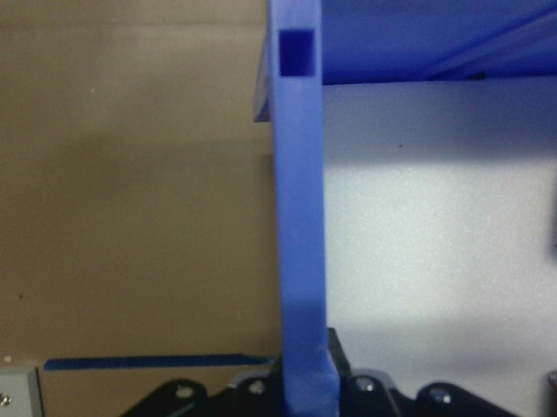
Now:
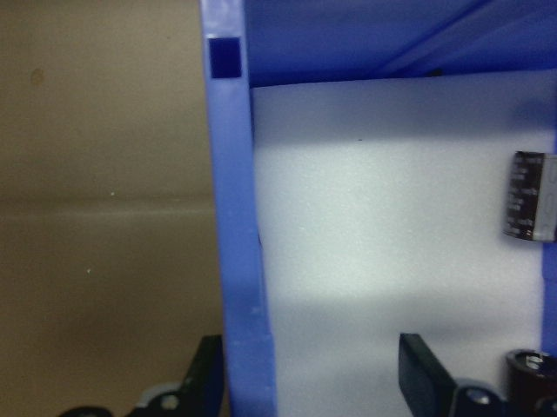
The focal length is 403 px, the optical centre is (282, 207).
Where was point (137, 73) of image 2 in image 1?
out of view
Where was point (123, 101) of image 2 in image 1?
out of view
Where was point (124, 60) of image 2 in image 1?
out of view
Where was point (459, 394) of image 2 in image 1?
on the gripper
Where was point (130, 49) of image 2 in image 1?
out of view
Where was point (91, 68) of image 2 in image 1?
out of view
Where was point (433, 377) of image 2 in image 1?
on the gripper
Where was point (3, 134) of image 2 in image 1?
out of view
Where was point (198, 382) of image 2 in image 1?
on the gripper
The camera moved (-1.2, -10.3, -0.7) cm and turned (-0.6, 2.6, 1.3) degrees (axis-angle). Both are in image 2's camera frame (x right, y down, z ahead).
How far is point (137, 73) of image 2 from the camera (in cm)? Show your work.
In image 1: out of view, so can't triangulate
Depth by eye ≈ 24.2 cm
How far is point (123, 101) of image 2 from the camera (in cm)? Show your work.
In image 1: out of view, so can't triangulate
Depth by eye ≈ 24.3 cm
